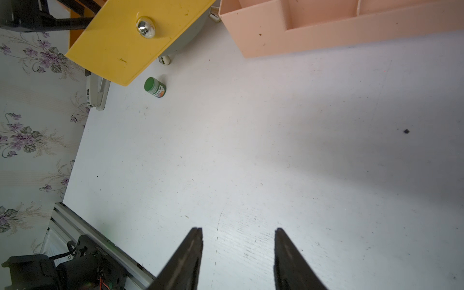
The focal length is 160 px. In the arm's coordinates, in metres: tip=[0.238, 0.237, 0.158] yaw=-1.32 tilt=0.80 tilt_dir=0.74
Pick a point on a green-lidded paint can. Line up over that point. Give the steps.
Green-lidded paint can: at (155, 87)
Spot straight below the gripper: (281, 205)
Gap right in the picture ~ -0.257 m
Gap up in the picture ~ 0.221 m
Picture right, in the arm's axes = (cos(yaw), sin(yaw)) = (cos(-1.32), sin(-1.32)) = (0.248, -0.969)
Picture up, in the arm's axes = (-sin(yaw), cos(yaw)) = (0.969, 0.248)
Move = gap right * picture right + gap up * picture up = -0.257 * (0.248, -0.969) + 0.221 * (0.969, 0.248) = (0.150, 0.304) m
Target = tip + move = (0.238, 0.237) + (0.150, 0.304) = (0.388, 0.541) m
Length of the move = sqrt(0.150**2 + 0.304**2) = 0.339 m
Already lined up (within 0.02 m)? 0.339 >= 0.02, so no
